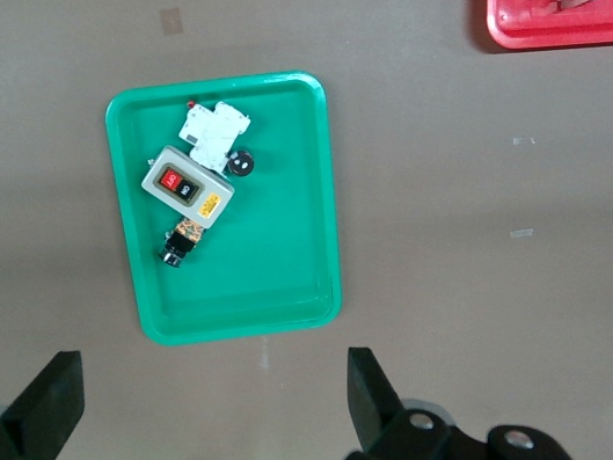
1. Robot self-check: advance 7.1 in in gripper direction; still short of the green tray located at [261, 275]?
Yes.
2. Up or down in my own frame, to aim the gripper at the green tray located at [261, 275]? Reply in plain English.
The gripper should go down.
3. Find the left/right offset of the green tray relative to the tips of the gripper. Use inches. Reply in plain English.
Looks like 1.2 in right.
